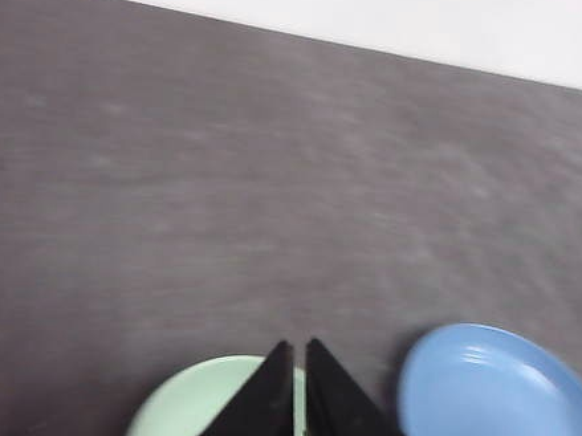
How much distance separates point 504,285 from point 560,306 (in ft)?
0.214

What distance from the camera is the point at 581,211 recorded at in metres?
0.757

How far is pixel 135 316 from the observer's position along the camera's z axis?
0.413m

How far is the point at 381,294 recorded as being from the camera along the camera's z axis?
520 millimetres

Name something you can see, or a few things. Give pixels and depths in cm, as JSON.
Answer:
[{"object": "plate", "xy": [517, 434], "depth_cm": 46.4}]

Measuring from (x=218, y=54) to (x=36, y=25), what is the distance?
0.190 meters

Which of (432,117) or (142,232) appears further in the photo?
(432,117)

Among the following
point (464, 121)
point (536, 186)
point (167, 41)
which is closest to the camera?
point (167, 41)

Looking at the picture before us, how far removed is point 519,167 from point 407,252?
291 mm

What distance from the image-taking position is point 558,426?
483 millimetres

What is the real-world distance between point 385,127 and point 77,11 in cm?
36.4

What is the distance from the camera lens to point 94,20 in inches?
25.26

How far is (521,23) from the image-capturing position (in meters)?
0.889

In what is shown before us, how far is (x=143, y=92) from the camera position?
0.589 m

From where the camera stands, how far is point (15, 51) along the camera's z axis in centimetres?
55.8

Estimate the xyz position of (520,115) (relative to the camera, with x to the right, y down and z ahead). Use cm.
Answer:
(34.0, -15.1, 88.8)

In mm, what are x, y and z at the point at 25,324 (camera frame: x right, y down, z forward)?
(-165, 66, 381)

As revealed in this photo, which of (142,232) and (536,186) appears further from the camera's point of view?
(536,186)
